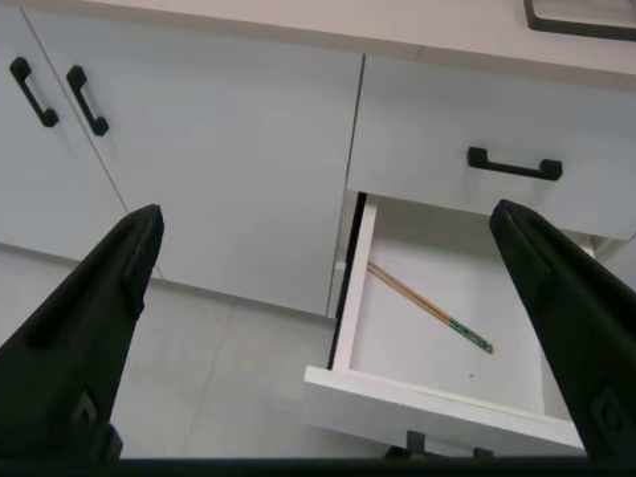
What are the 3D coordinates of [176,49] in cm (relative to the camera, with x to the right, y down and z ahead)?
(-16.2, -21.7, 48.8)

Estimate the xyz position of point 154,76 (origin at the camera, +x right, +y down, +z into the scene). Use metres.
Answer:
(-0.203, -0.202, 0.527)

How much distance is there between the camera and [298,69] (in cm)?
47.3

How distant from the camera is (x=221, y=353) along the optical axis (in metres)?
1.037

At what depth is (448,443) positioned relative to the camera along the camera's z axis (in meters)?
0.525

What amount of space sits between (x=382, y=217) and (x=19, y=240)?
87.0 centimetres

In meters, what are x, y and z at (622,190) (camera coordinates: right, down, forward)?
(0.354, -0.056, 0.512)

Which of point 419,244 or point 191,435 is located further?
point 191,435

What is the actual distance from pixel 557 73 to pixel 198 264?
706 mm

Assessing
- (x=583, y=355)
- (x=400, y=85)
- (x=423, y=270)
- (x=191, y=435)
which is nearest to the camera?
(x=583, y=355)

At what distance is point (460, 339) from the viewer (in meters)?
0.687

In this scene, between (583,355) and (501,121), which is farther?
(501,121)

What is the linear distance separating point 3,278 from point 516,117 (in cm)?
128.1

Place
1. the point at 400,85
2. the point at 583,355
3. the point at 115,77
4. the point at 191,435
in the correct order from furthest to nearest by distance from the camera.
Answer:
the point at 191,435 > the point at 115,77 > the point at 400,85 > the point at 583,355

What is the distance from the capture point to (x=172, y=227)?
0.798 meters

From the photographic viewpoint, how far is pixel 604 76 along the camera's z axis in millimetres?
398

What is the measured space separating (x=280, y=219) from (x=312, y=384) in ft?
1.014

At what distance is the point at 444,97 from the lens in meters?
0.463

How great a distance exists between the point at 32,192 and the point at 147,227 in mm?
877

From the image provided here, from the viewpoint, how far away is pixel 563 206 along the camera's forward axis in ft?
1.809

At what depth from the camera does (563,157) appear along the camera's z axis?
1.616 ft

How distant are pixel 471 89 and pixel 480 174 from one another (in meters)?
0.123

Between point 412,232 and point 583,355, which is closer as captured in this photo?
point 583,355
